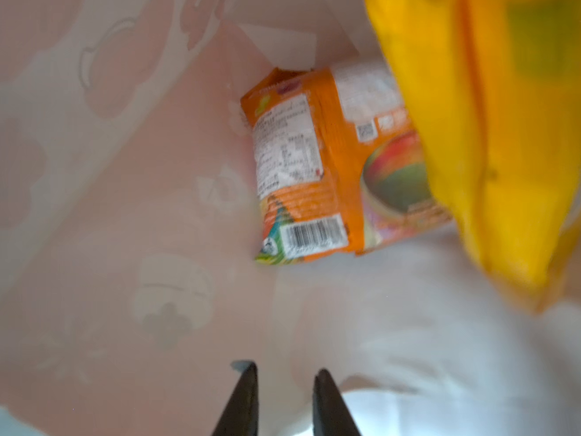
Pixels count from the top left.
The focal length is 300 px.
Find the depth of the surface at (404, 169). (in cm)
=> 17.2 centimetres
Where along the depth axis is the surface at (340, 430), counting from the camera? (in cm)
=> 6.9 centimetres
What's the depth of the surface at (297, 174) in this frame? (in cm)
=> 18.9 centimetres
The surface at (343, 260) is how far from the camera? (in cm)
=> 20.8 centimetres
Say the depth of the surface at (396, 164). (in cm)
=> 17.3 centimetres
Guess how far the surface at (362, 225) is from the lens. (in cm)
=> 18.2 centimetres
